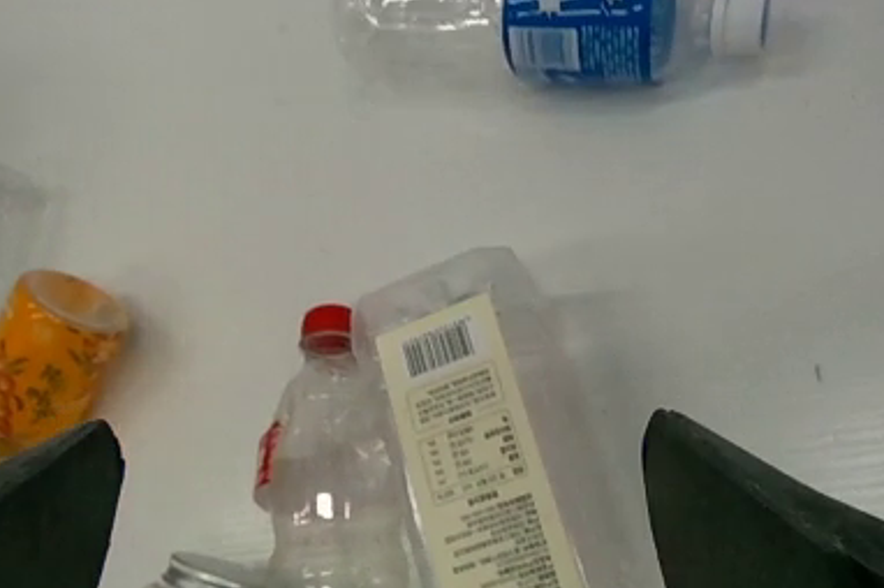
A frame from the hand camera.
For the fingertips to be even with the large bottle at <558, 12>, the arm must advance 275 mm.
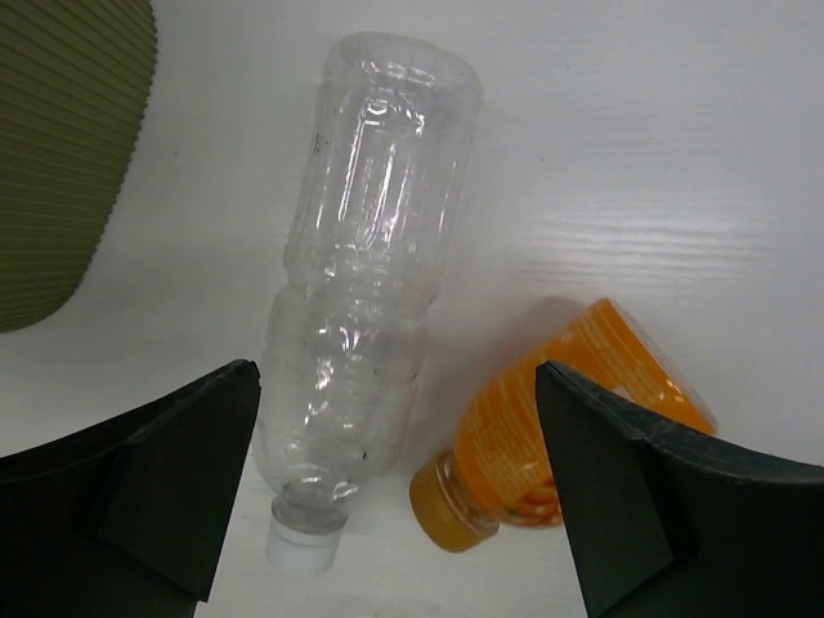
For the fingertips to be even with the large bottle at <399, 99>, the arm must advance 91 mm.
